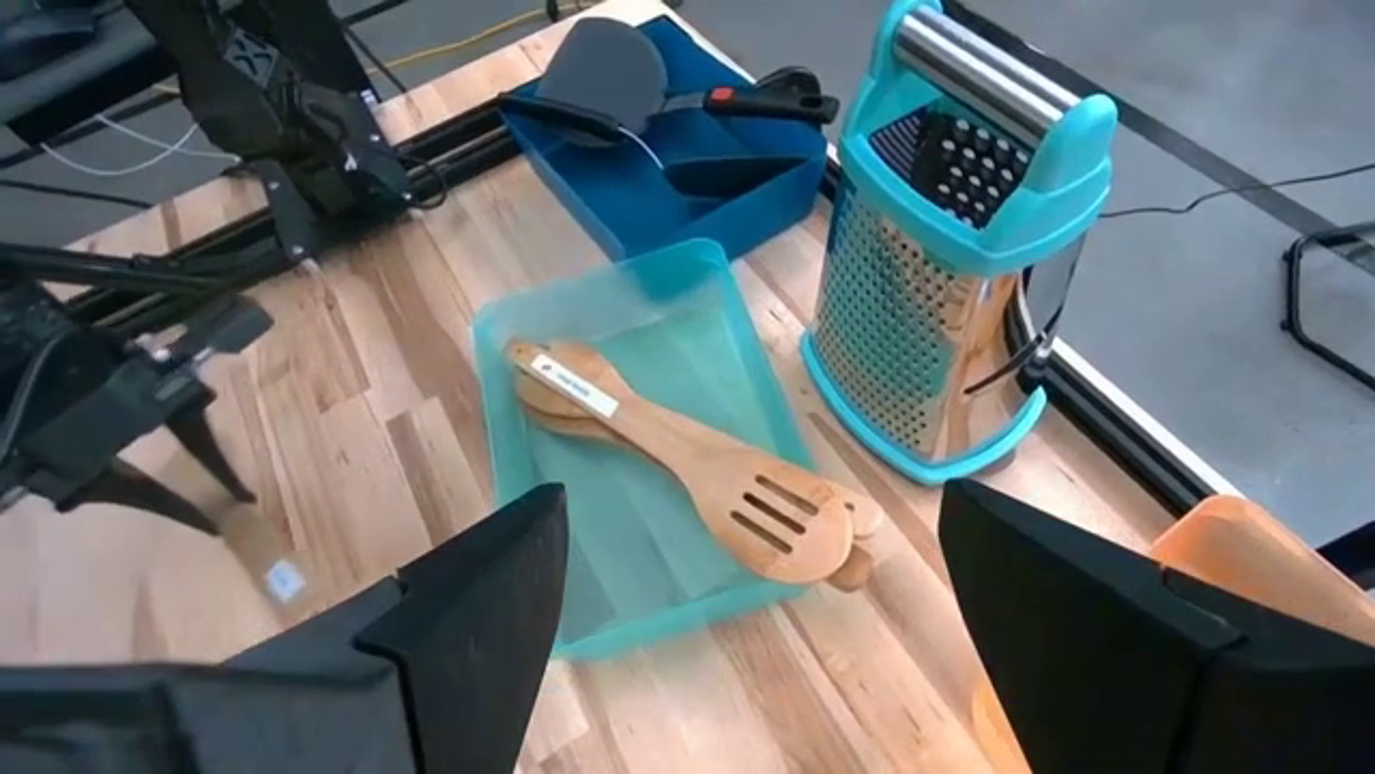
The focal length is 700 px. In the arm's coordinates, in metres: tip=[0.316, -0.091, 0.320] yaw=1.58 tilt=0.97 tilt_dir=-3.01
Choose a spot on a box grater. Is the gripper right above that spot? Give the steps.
Box grater: pixel (944, 280)
Spot straight below the gripper: (829, 757)
Offset right in the picture ≈ 0.077 m
Offset up in the picture ≈ 0.177 m
Picture right, in the arm's axes = (cos(yaw), sin(yaw)) = (cos(1.58), sin(1.58)) = (-0.009, 1.000)
Picture up, in the arm's axes = (-sin(yaw), cos(yaw)) = (-1.000, -0.009)
Move = offset right * picture right + offset up * picture up = 0.077 * (-0.009, 1.000) + 0.177 * (-1.000, -0.009) = (-0.178, 0.075) m
New position = tip + move = (0.316, -0.091) + (-0.178, 0.075) = (0.138, -0.016) m
Distance to move = sqrt((-0.178)^2 + 0.075^2) = 0.193 m
Lined up (within 0.02 m)? 0.193 >= 0.02, so no
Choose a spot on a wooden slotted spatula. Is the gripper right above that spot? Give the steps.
Wooden slotted spatula: pixel (750, 512)
Spot straight below the gripper: (829, 757)
Offset right in the picture ≈ -0.029 m
Offset up in the picture ≈ 0.111 m
Picture right, in the arm's axes = (cos(yaw), sin(yaw)) = (cos(1.58), sin(1.58)) = (-0.009, 1.000)
Picture up, in the arm's axes = (-sin(yaw), cos(yaw)) = (-1.000, -0.009)
Move = offset right * picture right + offset up * picture up = -0.029 * (-0.009, 1.000) + 0.111 * (-1.000, -0.009) = (-0.111, -0.030) m
New position = tip + move = (0.316, -0.091) + (-0.111, -0.030) = (0.205, -0.121) m
Distance to move = sqrt((-0.111)^2 + (-0.030)^2) = 0.115 m
Lined up (within 0.02 m)? 0.115 >= 0.02, so no
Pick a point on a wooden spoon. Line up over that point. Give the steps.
Wooden spoon: pixel (581, 392)
Spot straight below the gripper: (829, 757)
Offset right in the picture ≈ -0.145 m
Offset up in the picture ≈ 0.221 m
Picture right, in the arm's axes = (cos(yaw), sin(yaw)) = (cos(1.58), sin(1.58)) = (-0.009, 1.000)
Picture up, in the arm's axes = (-sin(yaw), cos(yaw)) = (-1.000, -0.009)
Move = offset right * picture right + offset up * picture up = -0.145 * (-0.009, 1.000) + 0.221 * (-1.000, -0.009) = (-0.220, -0.147) m
New position = tip + move = (0.316, -0.091) + (-0.220, -0.147) = (0.096, -0.238) m
Distance to move = sqrt((-0.220)^2 + (-0.147)^2) = 0.265 m
Lined up already (within 0.02 m)? 0.265 >= 0.02, so no
